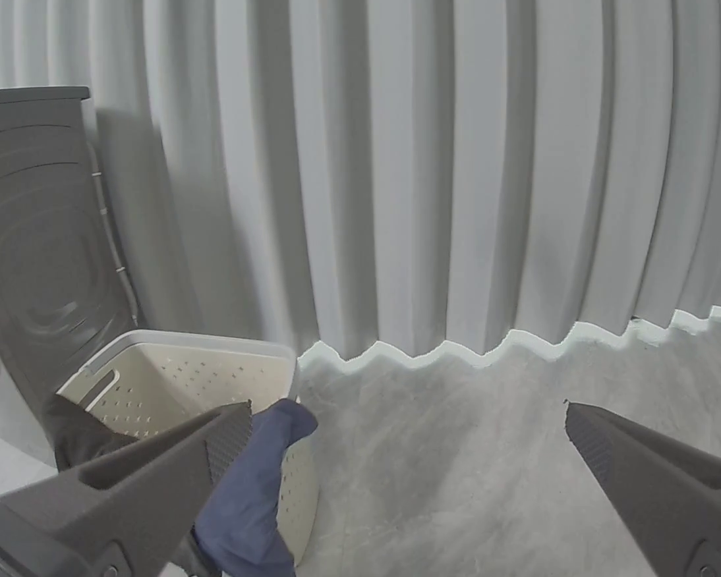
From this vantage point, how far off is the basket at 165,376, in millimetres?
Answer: 647
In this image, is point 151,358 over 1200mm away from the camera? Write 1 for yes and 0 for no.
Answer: 0
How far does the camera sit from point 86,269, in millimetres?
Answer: 705
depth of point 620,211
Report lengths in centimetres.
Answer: 78.6
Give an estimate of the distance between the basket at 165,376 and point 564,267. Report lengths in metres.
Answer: 1.000
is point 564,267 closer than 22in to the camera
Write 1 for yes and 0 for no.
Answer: 0
